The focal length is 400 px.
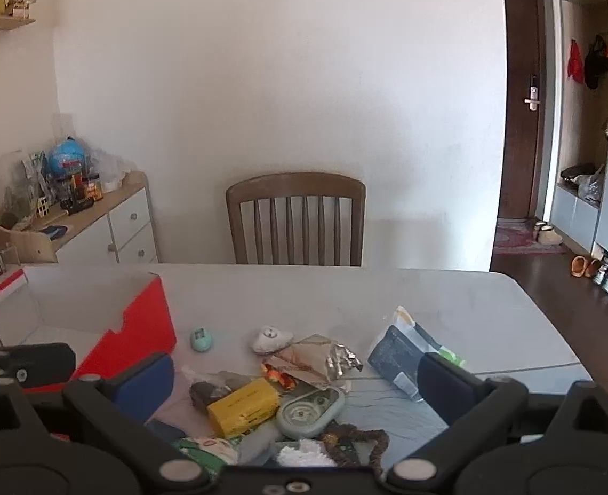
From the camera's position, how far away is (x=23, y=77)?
3.324ft

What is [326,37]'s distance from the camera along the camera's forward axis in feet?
3.78

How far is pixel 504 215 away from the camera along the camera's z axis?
2.92 m

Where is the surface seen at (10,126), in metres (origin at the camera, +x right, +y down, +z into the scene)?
(-0.948, -0.404, 0.991)

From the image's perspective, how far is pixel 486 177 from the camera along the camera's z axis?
4.295 ft

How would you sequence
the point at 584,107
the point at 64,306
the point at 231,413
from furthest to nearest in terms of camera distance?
the point at 584,107 > the point at 64,306 > the point at 231,413

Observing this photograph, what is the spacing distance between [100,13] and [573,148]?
3.14 metres

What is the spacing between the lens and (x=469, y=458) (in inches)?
2.33

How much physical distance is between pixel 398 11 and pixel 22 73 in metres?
1.27

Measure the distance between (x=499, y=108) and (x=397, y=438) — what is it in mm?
1226

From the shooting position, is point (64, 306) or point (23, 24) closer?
point (64, 306)

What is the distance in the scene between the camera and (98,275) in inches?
19.82

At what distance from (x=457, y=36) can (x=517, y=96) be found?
1854 millimetres

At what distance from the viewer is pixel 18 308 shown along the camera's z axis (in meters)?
0.51

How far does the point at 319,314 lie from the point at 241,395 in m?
0.22

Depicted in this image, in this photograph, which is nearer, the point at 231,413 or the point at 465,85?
the point at 231,413

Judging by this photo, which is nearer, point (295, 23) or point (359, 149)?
point (295, 23)

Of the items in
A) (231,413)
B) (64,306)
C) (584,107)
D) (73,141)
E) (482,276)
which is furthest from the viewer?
(584,107)

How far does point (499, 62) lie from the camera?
1.14m

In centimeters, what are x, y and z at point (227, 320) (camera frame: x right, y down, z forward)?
(-11.3, 10.8, 57.6)

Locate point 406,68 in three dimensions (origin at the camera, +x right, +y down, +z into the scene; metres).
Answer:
(0.334, -0.587, 1.178)

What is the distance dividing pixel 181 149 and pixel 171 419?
1101 mm

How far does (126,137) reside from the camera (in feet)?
4.28
